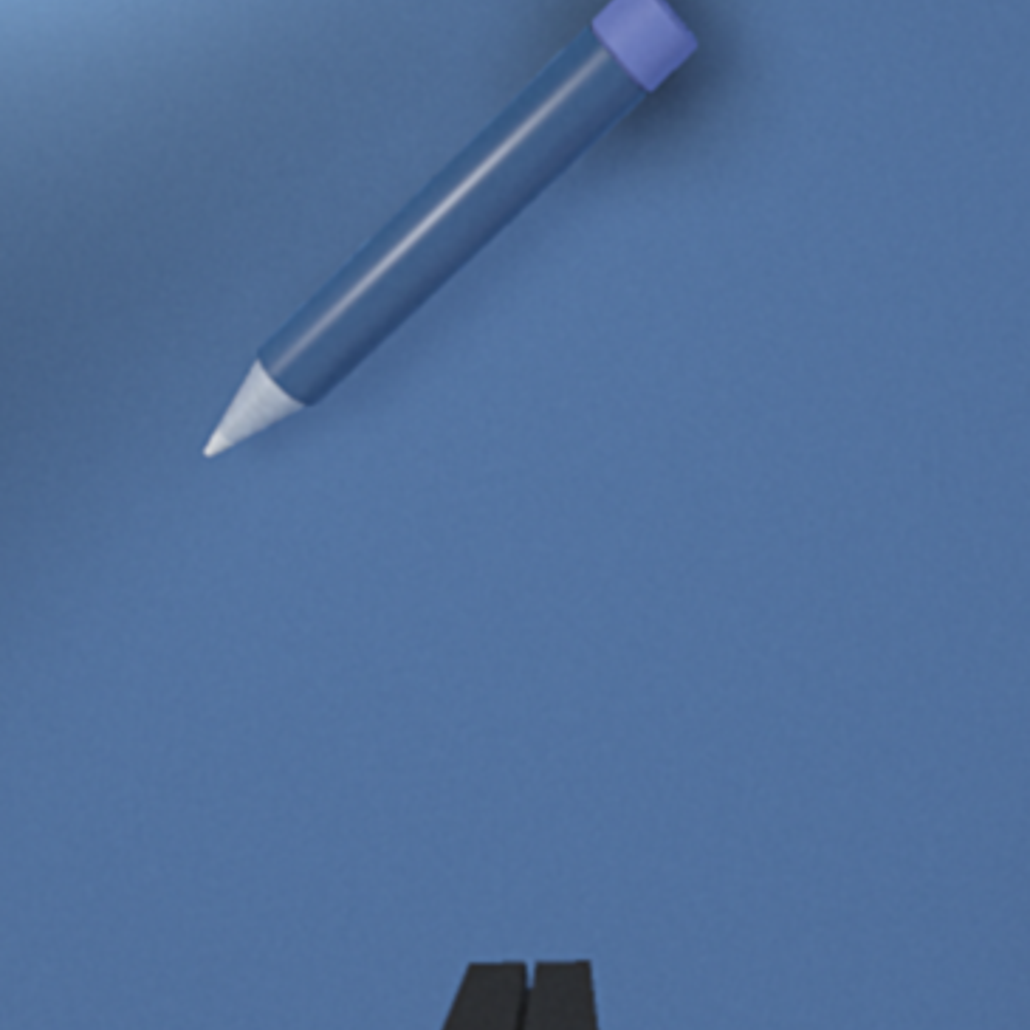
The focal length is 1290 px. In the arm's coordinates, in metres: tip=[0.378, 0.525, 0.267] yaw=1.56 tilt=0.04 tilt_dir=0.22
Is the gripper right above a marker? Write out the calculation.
Marker: pixel (464, 207)
Going straight down, the gripper lands at: (621, 251)
Error right in the image ≈ -0.030 m
Error up in the image ≈ 0.014 m
Image right, in the arm's axes = (cos(yaw), sin(yaw)) = (cos(1.56), sin(1.56)) = (0.011, 1.000)
Image up, in the arm's axes = (-sin(yaw), cos(yaw)) = (-1.000, 0.011)
Move = error right × image right + error up × image up = -0.030 × (0.011, 1.000) + 0.014 × (-1.000, 0.011) = (-0.014, -0.030) m
New position = tip + move = (0.378, 0.525) + (-0.014, -0.030) = (0.364, 0.495) m
Length of the move = √((-0.014)² + (-0.030)²) = 0.033 m
Lined up (within 0.02 m)? 0.033 ≥ 0.02, so no
